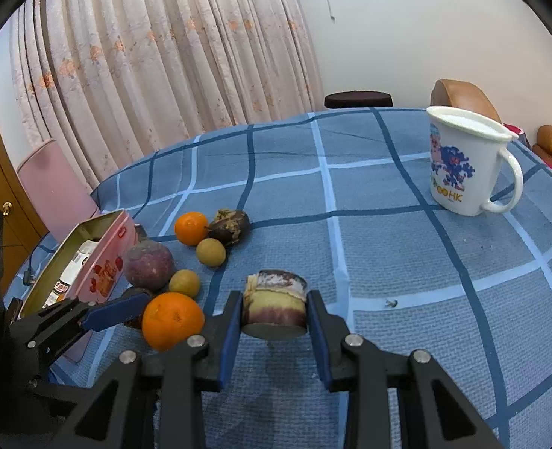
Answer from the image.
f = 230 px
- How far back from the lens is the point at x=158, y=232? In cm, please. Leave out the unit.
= 27.8
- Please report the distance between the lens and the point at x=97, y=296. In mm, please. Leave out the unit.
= 185
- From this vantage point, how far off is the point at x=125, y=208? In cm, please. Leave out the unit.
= 39.3
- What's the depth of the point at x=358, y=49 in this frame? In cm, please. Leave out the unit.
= 171.2
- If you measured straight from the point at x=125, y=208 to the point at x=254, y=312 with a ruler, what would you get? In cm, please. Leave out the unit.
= 42.1
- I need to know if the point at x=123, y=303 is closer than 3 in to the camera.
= nope
